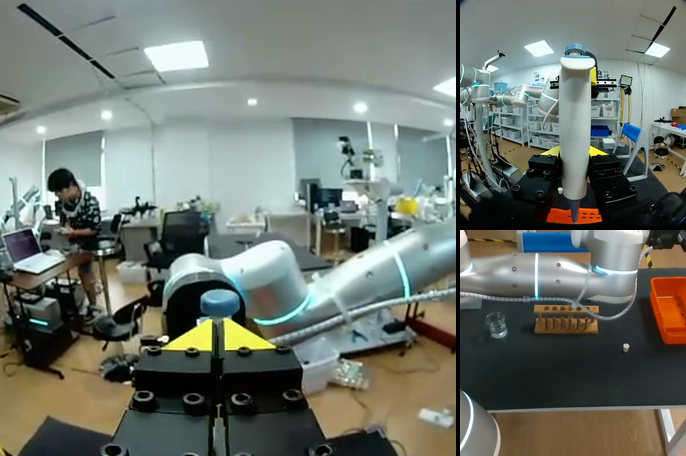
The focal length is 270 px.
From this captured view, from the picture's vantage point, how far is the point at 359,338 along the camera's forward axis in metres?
1.75

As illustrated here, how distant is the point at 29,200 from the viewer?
249.9 cm

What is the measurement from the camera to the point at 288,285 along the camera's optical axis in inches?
14.73

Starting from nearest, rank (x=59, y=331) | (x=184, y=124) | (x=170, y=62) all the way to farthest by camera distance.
(x=59, y=331) → (x=170, y=62) → (x=184, y=124)

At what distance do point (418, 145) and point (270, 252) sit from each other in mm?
6190

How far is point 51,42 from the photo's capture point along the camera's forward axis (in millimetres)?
1596

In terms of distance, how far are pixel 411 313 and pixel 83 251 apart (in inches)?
119.16

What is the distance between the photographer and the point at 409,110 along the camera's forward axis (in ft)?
11.75

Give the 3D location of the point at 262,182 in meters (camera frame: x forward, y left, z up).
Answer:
(4.936, -0.640, 0.845)

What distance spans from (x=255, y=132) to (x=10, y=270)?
448.3 centimetres

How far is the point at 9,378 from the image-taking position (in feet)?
3.98

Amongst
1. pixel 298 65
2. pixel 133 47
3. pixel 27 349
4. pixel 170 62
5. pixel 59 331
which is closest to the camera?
pixel 27 349

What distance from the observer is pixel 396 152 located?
4810mm

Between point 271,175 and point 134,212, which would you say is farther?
point 271,175

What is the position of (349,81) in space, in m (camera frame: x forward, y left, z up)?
(3.011, -1.664, 1.962)

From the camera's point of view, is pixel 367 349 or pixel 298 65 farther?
pixel 298 65

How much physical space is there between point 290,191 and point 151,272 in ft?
10.00

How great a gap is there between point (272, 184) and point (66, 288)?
12.792 feet

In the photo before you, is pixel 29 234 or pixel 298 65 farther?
pixel 298 65

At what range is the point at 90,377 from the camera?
4.833 ft

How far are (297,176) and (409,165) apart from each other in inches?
101.78

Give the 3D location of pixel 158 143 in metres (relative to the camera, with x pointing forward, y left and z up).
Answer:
(4.789, 1.283, 1.576)

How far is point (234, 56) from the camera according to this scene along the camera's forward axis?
251.5cm
